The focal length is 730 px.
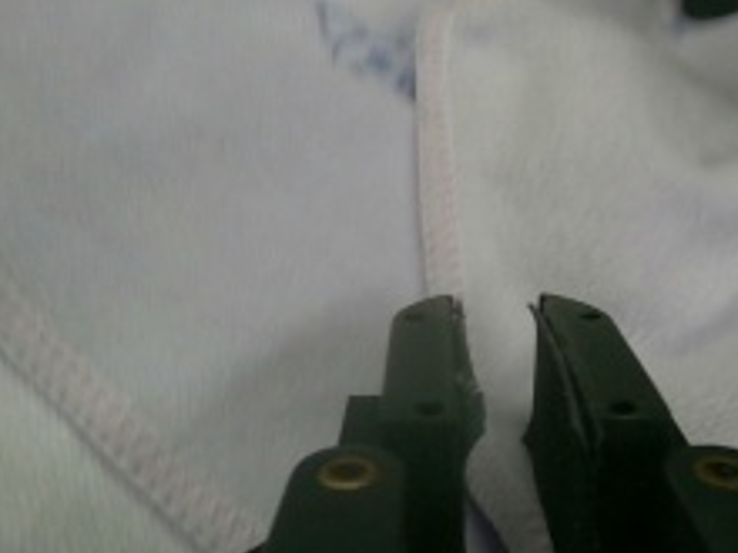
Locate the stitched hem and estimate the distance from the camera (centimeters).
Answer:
(437, 196), 12.9 centimeters

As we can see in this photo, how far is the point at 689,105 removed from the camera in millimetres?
168

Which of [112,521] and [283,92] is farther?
[283,92]

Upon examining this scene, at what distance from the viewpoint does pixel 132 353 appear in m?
0.101

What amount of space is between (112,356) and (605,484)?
0.066 meters

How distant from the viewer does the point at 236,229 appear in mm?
118

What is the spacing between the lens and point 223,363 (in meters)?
0.103

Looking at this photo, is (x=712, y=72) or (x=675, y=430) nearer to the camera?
(x=675, y=430)

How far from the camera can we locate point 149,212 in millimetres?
116

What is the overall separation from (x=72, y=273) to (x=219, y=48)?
0.053m

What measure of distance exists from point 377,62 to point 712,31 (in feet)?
0.364

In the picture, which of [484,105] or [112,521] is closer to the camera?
[112,521]

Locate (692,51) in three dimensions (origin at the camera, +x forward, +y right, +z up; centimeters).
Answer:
(19.5, 8.9, 6.2)

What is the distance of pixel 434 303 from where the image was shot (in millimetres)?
100

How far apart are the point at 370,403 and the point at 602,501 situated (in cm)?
2.7

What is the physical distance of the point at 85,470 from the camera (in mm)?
94

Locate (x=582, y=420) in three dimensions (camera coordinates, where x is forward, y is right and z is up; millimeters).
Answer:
(75, 23, -15)

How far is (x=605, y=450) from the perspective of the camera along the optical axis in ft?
0.230
